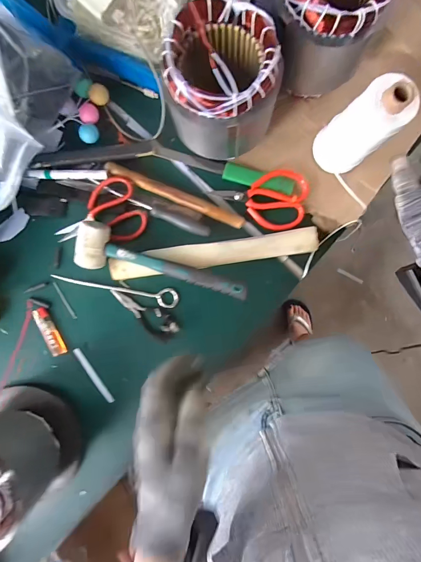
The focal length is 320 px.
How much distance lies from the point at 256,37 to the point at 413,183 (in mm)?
265

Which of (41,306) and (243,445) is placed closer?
(243,445)

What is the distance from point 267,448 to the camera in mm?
394

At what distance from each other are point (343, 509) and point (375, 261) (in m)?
1.123

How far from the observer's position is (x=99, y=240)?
0.501m

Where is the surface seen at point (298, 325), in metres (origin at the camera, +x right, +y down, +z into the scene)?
(0.336, 0.171, 1.208)

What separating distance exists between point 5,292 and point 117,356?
26.0cm

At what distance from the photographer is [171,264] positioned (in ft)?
1.647

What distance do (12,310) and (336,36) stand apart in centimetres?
65.0

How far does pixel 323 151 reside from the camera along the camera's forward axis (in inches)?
19.85

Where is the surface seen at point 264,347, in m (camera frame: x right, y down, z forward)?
(0.221, 0.272, 1.297)

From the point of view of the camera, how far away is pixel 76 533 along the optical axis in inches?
34.02

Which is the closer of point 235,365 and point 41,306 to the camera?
point 41,306

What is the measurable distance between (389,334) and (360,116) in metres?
1.013

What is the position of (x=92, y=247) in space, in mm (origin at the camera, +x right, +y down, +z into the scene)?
(-187, -54, 501)

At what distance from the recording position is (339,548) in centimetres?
20.0

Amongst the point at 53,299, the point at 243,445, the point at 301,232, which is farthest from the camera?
the point at 53,299

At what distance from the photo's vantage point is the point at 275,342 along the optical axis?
1.282m

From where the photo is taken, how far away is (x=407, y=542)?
18.3 cm

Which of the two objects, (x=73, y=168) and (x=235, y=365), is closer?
(x=73, y=168)

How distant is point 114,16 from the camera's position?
0.423 metres

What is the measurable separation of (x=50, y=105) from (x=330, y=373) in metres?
0.609

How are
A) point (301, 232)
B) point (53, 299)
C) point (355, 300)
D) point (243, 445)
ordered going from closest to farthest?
point (243, 445) < point (301, 232) < point (53, 299) < point (355, 300)
